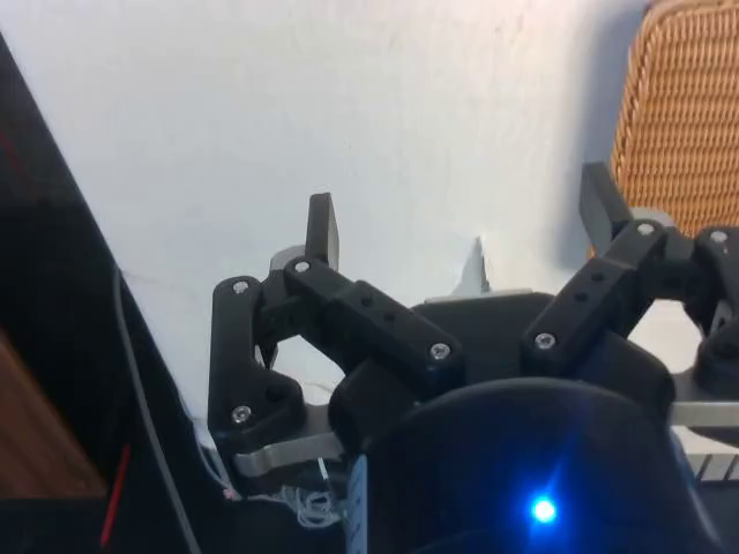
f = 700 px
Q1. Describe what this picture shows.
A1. A black two-fingered robot gripper with a glowing blue light is held over a white surface, with a tan woven item at the upper right and some thin cables at the lower left.

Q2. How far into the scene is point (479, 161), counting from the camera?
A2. 635 millimeters

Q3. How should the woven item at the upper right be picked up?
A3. Grip it gently by its rim so the woven strands don't bend or snap.

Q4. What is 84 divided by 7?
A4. 84 divided by 7 is 12.

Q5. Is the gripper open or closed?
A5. The gripper is open, with its two fingers spread well apart.

